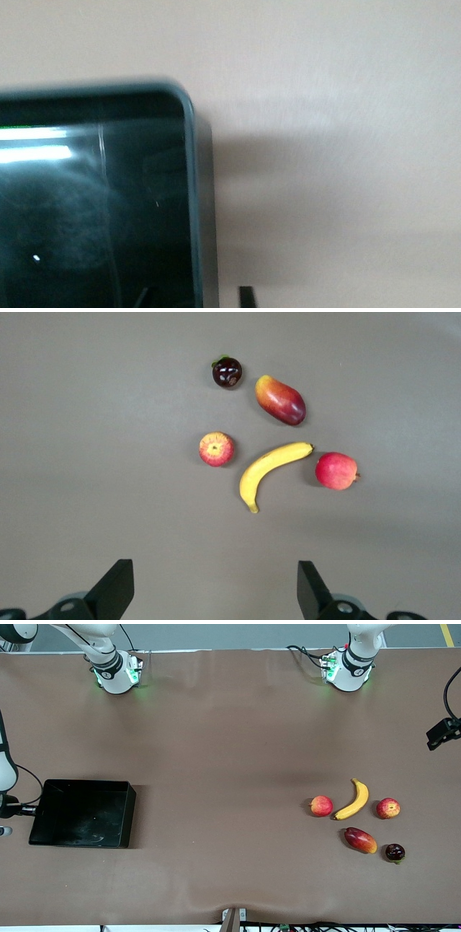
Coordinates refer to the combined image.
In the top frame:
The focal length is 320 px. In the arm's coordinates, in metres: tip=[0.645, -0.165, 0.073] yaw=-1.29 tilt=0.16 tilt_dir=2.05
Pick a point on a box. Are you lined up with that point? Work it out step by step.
Box: pixel (78, 235)
Spot straight below the gripper: (208, 281)
Error right in the image ≈ -0.103 m
Error up in the image ≈ 0.015 m
Image right, in the arm's axes = (cos(yaw), sin(yaw)) = (cos(-1.29), sin(-1.29)) = (0.277, -0.961)
Image up, in the arm's axes = (-sin(yaw), cos(yaw)) = (0.961, 0.277)
Move = error right * image right + error up * image up = -0.103 * (0.277, -0.961) + 0.015 * (0.961, 0.277) = (-0.014, 0.103) m
Goal = tip + move = (0.645, -0.165) + (-0.014, 0.103) = (0.631, -0.062) m
Length of the move = sqrt((-0.014)^2 + 0.103^2) = 0.104 m
Lined up (within 0.02 m)? 0.104 >= 0.02, so no
